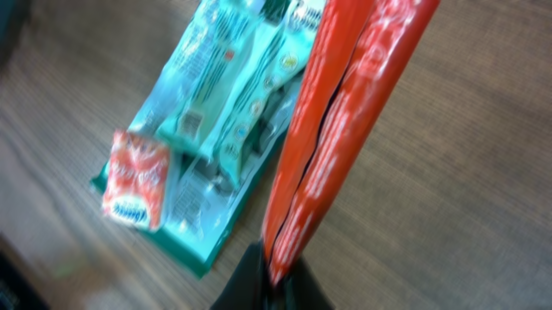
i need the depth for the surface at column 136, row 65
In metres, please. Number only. 0.271
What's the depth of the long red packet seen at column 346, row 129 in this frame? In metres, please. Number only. 0.058
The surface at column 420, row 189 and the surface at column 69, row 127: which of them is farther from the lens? surface at column 69, row 127
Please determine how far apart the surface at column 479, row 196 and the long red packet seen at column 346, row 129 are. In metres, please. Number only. 0.176
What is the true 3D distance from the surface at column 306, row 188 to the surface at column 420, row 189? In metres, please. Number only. 0.160
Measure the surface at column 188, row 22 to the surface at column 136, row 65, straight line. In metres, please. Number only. 0.068
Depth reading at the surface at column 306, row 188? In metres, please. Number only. 0.066
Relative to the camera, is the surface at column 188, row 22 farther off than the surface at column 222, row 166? yes
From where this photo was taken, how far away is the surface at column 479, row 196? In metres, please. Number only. 0.182
